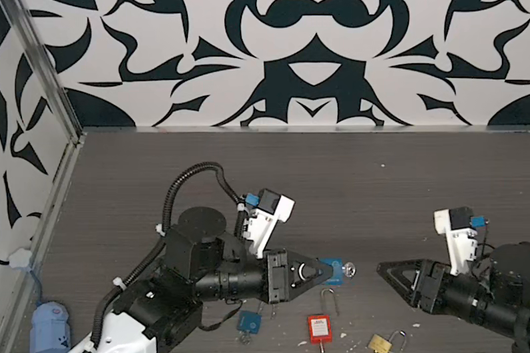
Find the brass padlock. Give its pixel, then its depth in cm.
(382, 346), 89.7 cm
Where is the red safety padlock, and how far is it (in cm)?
(319, 328), 90.3 cm
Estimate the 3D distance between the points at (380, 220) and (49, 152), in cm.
87.2
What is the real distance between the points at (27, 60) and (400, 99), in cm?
84.5
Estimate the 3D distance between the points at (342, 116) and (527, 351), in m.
0.802
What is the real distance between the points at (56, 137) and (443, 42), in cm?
94.7
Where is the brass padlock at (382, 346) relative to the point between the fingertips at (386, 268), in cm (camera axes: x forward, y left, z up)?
15.9, -2.3, -16.5
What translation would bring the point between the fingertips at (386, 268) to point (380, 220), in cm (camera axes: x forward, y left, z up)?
-6.2, 2.0, 7.5
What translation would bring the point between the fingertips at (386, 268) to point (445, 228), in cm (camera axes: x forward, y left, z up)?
-5.3, -7.1, 6.2
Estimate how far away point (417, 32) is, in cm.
108.8
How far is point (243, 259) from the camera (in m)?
0.652
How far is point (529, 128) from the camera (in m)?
1.291
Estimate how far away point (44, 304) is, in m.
0.899
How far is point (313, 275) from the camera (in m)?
0.692
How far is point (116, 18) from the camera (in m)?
1.050
